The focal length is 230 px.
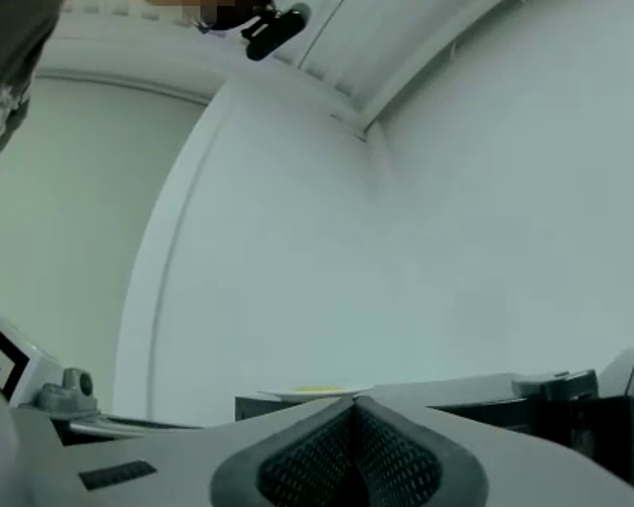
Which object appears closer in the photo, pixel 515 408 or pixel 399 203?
pixel 515 408

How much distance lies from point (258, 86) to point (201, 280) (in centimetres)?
129.9

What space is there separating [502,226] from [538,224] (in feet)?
0.440

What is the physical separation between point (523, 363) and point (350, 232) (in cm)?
90.2

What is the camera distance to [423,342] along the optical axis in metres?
0.828

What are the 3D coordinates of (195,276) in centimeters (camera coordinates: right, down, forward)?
(-39.2, 6.3, 70.9)

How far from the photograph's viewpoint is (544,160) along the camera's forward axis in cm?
54.9

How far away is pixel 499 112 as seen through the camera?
74.0 cm

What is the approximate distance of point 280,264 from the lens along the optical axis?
33.90 inches

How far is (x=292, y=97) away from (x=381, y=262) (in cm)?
126.5

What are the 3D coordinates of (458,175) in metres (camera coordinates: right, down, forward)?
(0.619, -0.375, 0.892)

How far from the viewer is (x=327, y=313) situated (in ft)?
2.773

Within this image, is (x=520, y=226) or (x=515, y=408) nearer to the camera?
(x=515, y=408)

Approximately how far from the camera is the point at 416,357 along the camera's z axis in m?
0.830

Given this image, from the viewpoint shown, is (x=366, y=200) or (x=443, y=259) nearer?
(x=443, y=259)

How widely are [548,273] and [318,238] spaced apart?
0.878 metres

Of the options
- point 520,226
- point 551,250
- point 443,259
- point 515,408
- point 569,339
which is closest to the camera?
point 515,408

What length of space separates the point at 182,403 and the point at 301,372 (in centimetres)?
37.6

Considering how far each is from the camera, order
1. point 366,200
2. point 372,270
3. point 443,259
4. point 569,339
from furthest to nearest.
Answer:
1. point 366,200
2. point 372,270
3. point 443,259
4. point 569,339

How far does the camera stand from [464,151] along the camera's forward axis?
0.884 m

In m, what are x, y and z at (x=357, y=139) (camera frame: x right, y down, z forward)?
(0.268, -0.835, 1.577)

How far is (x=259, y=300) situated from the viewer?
30.03 inches

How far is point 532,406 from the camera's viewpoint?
9.5cm
